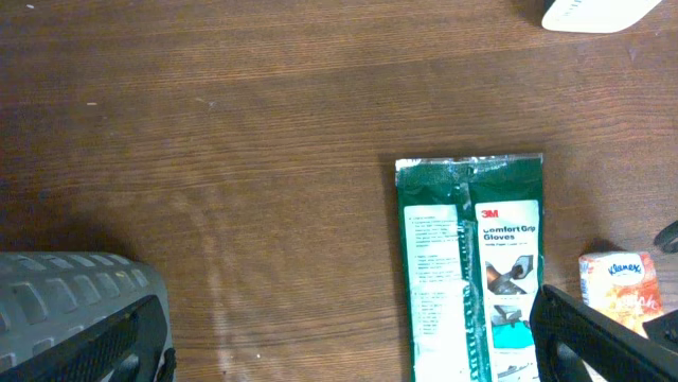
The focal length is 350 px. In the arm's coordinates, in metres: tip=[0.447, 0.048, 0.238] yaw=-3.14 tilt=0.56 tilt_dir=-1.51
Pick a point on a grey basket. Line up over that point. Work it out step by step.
Grey basket: pixel (65, 288)
Going straight down, the gripper lands at: (347, 252)
Error right in the picture ≈ -0.183 m
Error up in the picture ≈ -0.018 m
Picture right, in the arm's axes = (cos(yaw), sin(yaw)) = (cos(-3.14), sin(-3.14)) = (-1.000, -0.002)
Picture up, in the arm's axes = (-sin(yaw), cos(yaw)) = (0.002, -1.000)
Move = error right × picture right + error up × picture up = -0.183 × (-1.000, -0.002) + (-0.018) × (0.002, -1.000) = (0.183, 0.018) m
New position = tip + move = (0.447, 0.048) + (0.183, 0.018) = (0.630, 0.066) m
Length of the move = √(0.183² + 0.018²) = 0.184 m
Lined up already (within 0.02 m)? 0.184 ≥ 0.02, so no
